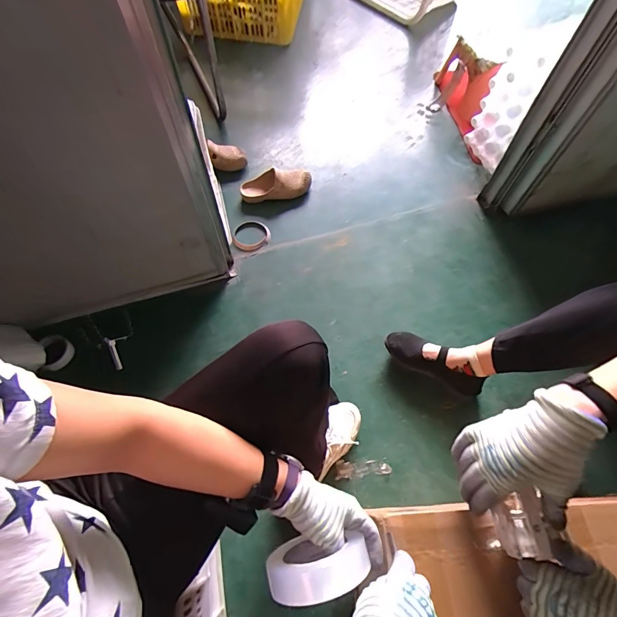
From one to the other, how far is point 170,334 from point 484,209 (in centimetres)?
105.9

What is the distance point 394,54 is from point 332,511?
69.40 inches

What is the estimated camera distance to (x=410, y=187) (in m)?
1.22

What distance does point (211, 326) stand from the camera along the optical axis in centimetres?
103.9

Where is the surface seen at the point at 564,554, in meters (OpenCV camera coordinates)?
(0.282, 0.271, 0.402)

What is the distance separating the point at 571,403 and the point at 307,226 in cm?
89.4

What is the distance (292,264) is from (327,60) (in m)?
1.22

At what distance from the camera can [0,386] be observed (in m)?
0.24

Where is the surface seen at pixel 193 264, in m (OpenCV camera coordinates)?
(-0.313, -0.119, 0.992)

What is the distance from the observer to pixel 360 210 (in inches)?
45.86

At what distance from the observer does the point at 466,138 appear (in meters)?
1.26

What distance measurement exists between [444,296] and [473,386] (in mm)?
280

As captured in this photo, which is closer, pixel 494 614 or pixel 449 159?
pixel 494 614

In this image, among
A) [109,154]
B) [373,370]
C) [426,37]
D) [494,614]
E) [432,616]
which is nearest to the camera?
[432,616]

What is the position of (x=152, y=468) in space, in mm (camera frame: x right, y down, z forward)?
(-167, 171, 389)

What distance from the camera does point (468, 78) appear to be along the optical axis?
1.27m

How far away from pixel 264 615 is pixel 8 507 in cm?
65.6

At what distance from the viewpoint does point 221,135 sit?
1.47 metres

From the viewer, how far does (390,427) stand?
2.874ft

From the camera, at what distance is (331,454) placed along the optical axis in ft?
2.50

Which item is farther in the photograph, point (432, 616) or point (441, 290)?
point (441, 290)

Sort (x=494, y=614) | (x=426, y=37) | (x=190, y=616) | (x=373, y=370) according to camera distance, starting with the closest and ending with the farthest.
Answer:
(x=494, y=614), (x=190, y=616), (x=373, y=370), (x=426, y=37)

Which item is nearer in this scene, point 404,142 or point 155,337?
point 155,337
